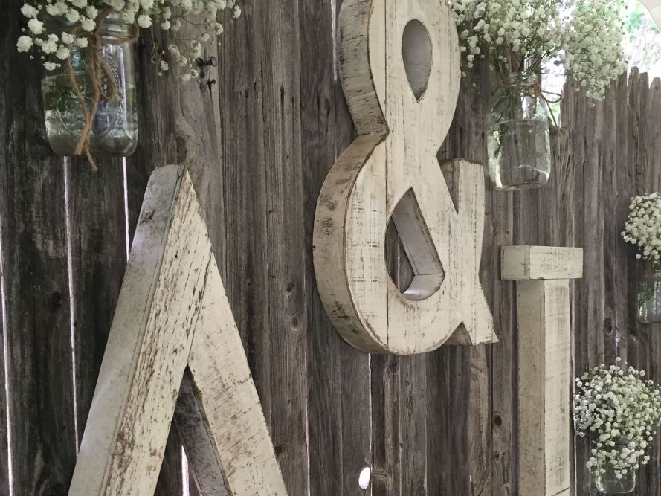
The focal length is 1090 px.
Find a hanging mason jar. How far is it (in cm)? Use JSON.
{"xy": [80, 91], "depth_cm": 99.0}
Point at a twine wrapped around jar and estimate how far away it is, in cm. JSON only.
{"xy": [98, 85], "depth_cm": 98.6}
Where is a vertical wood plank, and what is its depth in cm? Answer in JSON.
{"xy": [35, 378], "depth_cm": 104.9}
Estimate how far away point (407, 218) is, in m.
1.39
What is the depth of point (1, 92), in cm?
101.4
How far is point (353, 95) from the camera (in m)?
1.31
